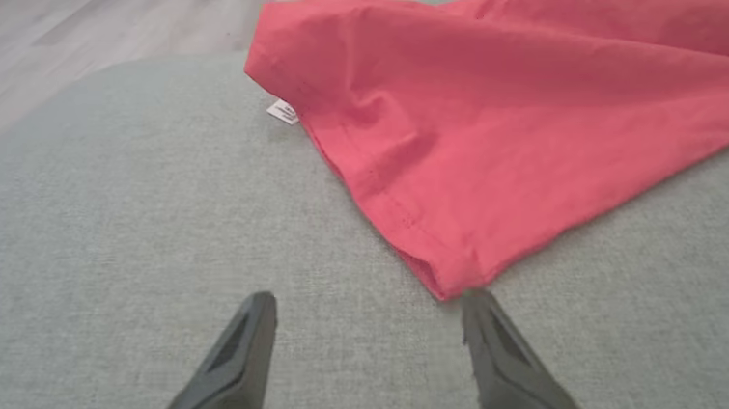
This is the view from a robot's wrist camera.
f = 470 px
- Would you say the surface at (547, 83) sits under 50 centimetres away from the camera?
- Yes.
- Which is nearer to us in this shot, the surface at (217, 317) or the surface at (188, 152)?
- The surface at (217, 317).
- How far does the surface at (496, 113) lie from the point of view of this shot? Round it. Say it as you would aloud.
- Twenty-six centimetres.
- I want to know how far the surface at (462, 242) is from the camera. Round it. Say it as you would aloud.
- Nineteen centimetres.
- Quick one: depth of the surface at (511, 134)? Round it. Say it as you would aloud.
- Twenty-five centimetres.
